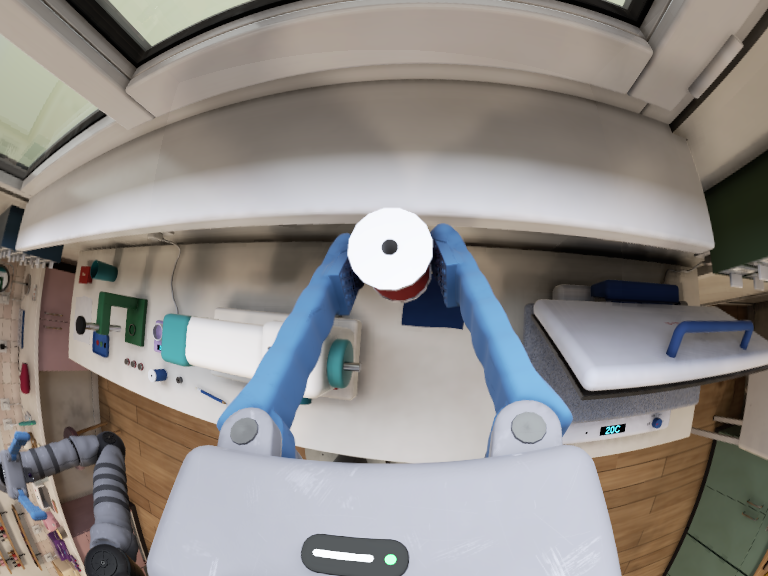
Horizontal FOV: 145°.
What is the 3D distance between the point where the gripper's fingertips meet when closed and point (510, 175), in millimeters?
125

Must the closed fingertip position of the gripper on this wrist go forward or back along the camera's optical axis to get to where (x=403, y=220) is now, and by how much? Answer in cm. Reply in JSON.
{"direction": "back", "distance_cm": 3.5}

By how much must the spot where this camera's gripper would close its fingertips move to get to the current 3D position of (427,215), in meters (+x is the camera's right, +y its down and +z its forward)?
(0.026, -0.036, 0.050)

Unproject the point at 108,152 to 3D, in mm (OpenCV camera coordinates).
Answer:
(-450, -222, 314)

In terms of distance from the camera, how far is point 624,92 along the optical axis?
0.17 m

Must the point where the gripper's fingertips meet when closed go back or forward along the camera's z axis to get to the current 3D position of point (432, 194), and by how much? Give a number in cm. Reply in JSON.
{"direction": "forward", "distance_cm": 4.8}

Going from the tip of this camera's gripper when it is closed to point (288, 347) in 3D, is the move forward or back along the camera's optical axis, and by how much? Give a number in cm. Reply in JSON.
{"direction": "back", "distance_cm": 6.9}

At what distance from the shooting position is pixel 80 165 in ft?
1.08

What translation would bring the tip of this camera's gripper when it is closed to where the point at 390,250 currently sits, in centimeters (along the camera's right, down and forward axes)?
(-0.4, 0.0, -1.8)

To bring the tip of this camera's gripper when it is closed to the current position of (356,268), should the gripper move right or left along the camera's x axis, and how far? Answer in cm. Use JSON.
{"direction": "left", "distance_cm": 2.0}

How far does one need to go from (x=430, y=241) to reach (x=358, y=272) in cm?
3.6

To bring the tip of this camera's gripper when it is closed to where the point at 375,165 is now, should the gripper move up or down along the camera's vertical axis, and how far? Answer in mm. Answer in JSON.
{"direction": "up", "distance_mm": 80}

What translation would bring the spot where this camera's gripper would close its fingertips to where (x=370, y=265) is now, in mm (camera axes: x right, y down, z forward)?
(-14, 9, -36)

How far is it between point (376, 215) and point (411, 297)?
0.203 feet

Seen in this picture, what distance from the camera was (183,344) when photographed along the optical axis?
0.45 meters

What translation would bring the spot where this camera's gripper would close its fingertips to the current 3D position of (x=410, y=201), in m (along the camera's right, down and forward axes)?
(0.013, -0.047, 0.049)

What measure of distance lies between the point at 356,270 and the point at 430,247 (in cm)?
3.6

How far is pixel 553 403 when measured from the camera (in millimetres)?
70

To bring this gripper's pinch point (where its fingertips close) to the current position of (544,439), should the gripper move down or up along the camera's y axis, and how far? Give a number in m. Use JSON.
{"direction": "down", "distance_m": 0.056}

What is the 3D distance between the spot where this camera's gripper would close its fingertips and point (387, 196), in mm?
73
